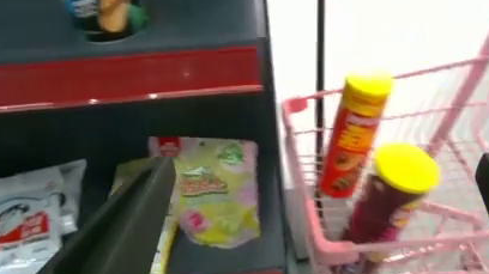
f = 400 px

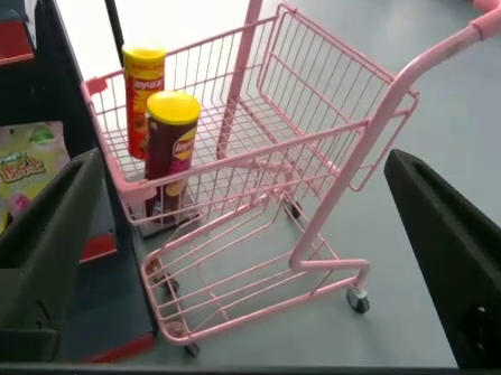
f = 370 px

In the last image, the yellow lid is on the left.
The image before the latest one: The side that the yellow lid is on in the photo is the right.
